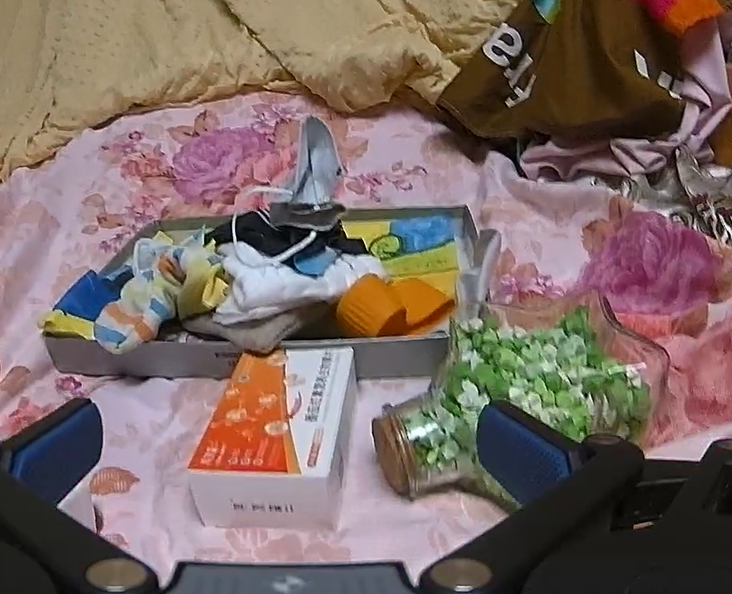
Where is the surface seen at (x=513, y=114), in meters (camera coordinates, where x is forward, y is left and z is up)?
(0.681, -0.184, 0.219)

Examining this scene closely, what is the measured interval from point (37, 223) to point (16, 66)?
495mm

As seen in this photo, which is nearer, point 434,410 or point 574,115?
point 434,410

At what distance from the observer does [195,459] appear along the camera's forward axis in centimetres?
29.3

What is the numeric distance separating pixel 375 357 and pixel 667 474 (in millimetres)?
310

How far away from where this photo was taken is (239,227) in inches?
16.49

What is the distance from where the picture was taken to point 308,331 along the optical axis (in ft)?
1.369

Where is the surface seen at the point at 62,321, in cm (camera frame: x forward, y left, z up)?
(43.4, 24.6, -2.3)

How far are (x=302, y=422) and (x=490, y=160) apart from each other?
0.462 meters

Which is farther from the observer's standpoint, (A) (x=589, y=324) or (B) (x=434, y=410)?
(A) (x=589, y=324)

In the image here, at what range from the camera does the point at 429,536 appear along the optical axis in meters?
0.275

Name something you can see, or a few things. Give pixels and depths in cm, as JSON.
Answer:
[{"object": "orange-and-white box", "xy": [279, 437], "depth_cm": 30.8}, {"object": "grey tray", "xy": [202, 357], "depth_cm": 40.8}, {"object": "white cloth", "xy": [282, 282], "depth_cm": 38.8}, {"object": "grey face mask", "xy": [319, 168], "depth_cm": 41.9}]

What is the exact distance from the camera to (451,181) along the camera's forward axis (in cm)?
69.3

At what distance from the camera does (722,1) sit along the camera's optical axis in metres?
0.467

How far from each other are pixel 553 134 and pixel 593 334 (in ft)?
1.056

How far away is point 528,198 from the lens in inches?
23.96

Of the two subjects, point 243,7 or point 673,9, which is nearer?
point 673,9

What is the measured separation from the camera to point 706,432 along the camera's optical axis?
0.931 ft
